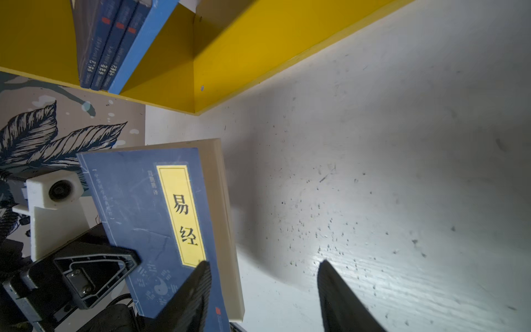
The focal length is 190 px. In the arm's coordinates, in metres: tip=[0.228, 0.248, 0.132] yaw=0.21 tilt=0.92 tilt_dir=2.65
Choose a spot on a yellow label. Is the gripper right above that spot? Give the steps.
Yellow label: pixel (174, 176)
Spot straight below the gripper: (349, 226)
Error right in the picture ≈ -0.085 m
Error up in the picture ≈ 0.044 m
Picture right, in the arm's axes = (cos(yaw), sin(yaw)) = (cos(0.21), sin(0.21)) = (0.978, 0.208)
Picture up, in the arm's axes = (-sin(yaw), cos(yaw)) = (-0.208, 0.978)
Move = error right * picture right + error up * picture up = -0.085 * (0.978, 0.208) + 0.044 * (-0.208, 0.978) = (-0.092, 0.025) m
New position = tip + move = (0.228, 0.248) + (-0.092, 0.025) = (0.136, 0.273) m
Distance to move = sqrt((-0.092)^2 + 0.025^2) = 0.095 m
Lined up (within 0.02 m)? 0.095 >= 0.02, so no
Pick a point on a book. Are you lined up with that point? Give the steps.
Book: pixel (115, 67)
Spot straight below the gripper: (349, 226)
Error right in the picture ≈ -0.197 m
Error up in the picture ≈ 0.162 m
Picture right, in the arm's axes = (cos(yaw), sin(yaw)) = (cos(0.21), sin(0.21)) = (0.978, 0.208)
Picture up, in the arm's axes = (-sin(yaw), cos(yaw)) = (-0.208, 0.978)
Move = error right * picture right + error up * picture up = -0.197 * (0.978, 0.208) + 0.162 * (-0.208, 0.978) = (-0.226, 0.117) m
New position = tip + move = (0.228, 0.248) + (-0.226, 0.117) = (0.002, 0.365) m
Distance to move = sqrt((-0.226)^2 + 0.117^2) = 0.254 m
Lined up (within 0.02 m)? 0.254 >= 0.02, so no
